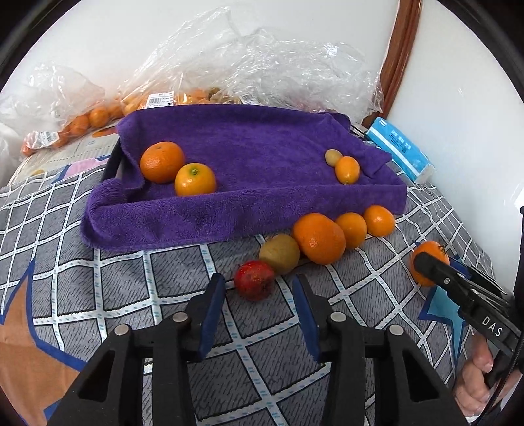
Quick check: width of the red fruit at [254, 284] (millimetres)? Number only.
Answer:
23
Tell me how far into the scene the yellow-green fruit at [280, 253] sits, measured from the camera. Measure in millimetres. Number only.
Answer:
124
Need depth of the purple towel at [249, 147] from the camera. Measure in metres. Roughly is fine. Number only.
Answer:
0.24
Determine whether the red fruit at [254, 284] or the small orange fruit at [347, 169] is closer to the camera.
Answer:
red fruit
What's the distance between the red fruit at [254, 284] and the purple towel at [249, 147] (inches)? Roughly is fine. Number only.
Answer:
7
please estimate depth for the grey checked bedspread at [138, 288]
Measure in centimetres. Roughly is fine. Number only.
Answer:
11
